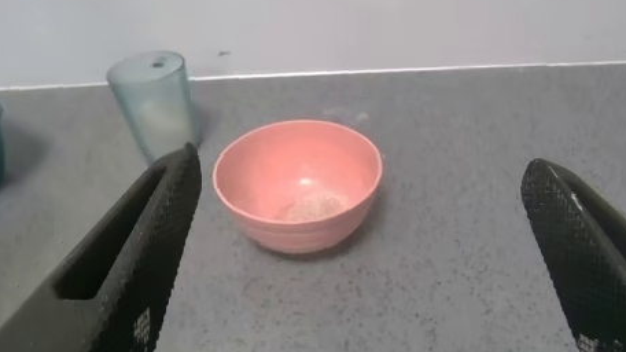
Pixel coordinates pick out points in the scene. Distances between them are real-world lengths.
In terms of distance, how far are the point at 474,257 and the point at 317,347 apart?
16.2 centimetres

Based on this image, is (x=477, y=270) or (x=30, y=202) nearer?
(x=477, y=270)

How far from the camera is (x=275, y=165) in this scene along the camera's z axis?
45.5 centimetres

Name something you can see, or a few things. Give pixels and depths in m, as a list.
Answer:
- pink bowl [297, 186]: 0.463 m
- cup [153, 99]: 0.481 m

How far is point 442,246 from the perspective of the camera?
405mm

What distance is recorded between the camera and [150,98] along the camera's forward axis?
18.86 inches

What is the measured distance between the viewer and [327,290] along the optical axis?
374mm

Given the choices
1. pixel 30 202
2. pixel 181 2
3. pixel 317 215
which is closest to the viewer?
pixel 317 215

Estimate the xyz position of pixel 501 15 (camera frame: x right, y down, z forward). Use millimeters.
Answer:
(274, -231, 641)

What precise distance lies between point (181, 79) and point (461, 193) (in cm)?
32.4

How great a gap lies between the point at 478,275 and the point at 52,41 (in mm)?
680

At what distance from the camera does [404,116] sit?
587 millimetres

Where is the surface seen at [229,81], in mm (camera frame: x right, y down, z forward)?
(-129, -146, 702)

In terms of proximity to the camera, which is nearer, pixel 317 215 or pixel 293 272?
pixel 293 272

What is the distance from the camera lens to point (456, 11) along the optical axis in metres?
0.641

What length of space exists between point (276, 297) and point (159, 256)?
0.965 feet

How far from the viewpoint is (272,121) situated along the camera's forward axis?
598mm

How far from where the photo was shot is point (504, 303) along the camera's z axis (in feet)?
1.157
